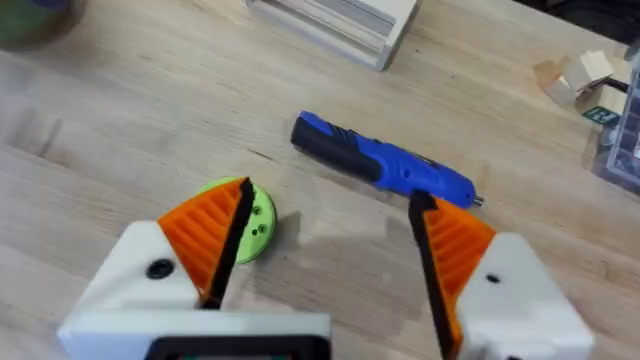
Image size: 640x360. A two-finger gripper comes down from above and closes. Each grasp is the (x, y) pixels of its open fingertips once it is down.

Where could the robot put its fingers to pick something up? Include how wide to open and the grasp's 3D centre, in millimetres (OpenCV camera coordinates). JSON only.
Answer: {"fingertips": [[560, 59], [591, 98]], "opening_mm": 56, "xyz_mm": [290, -111, 421]}

